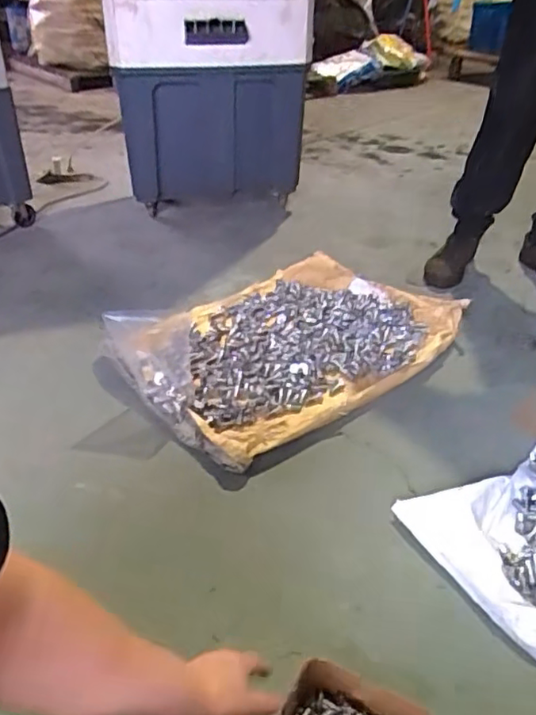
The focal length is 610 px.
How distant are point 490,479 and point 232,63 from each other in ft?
4.695

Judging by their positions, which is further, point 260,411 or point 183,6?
point 183,6

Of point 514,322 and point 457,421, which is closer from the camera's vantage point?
point 457,421

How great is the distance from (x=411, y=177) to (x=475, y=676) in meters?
2.198

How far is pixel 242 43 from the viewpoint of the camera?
1.765m

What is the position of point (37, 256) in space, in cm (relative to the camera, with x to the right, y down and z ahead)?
(-69.5, -30.5, 183.8)

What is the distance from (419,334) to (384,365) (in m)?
0.151

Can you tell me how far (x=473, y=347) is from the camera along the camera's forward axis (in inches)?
55.38

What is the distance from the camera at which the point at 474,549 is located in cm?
90.1

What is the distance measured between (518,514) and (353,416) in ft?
1.093

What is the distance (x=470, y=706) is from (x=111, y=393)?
81.7 cm

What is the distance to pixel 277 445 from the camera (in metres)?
1.062

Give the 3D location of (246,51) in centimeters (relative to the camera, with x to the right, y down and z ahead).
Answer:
(-6.5, -91.0, 180.9)

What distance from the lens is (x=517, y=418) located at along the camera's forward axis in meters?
1.170

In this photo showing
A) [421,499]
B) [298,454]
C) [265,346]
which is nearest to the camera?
[421,499]

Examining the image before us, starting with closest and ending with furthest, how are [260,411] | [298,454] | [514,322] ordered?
[298,454], [260,411], [514,322]

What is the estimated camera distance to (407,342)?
139.2 cm

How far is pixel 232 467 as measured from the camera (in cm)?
102.5

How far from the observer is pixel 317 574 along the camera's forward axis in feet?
2.913

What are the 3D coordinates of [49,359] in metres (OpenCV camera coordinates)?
(-0.498, 0.005, 1.388)

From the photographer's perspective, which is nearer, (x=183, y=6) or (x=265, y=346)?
(x=265, y=346)

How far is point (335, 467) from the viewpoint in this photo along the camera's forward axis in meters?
1.050

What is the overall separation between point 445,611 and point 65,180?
2232 millimetres
